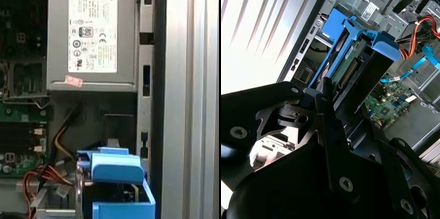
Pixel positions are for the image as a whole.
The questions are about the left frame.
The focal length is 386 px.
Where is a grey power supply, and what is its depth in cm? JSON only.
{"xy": [92, 23], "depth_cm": 33.5}
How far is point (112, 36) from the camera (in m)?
0.335
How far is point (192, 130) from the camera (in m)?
0.495
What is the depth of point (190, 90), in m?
0.494
